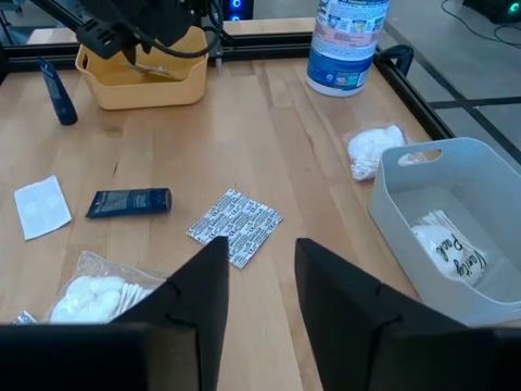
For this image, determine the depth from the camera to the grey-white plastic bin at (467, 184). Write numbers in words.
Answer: forty-four centimetres
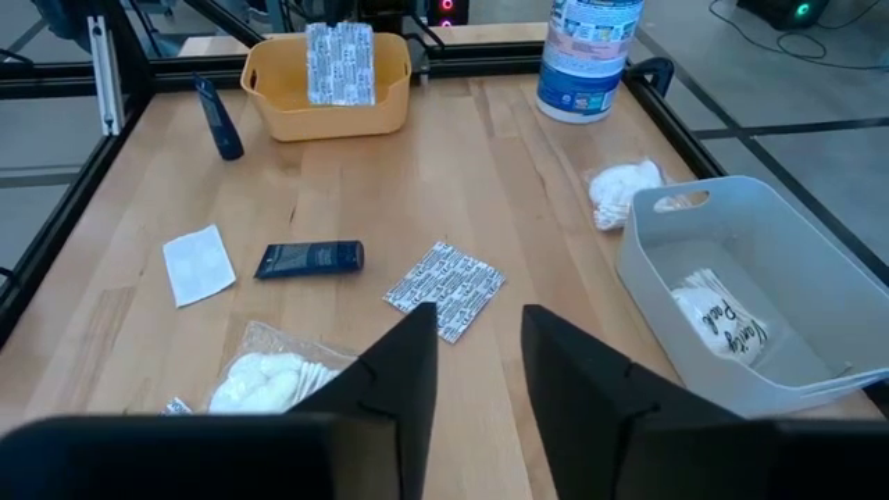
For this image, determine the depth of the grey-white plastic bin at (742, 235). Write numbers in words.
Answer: forty-four centimetres
